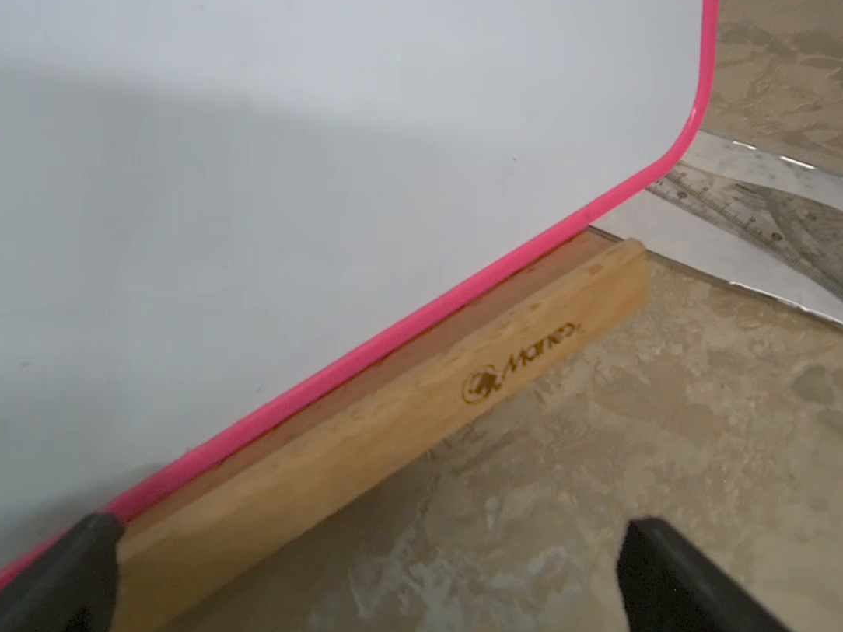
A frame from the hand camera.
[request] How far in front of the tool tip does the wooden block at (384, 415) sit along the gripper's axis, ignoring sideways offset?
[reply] 0.9 inches.
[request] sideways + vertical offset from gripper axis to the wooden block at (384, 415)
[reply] Right: 0.0 inches, then up: 0.2 inches.
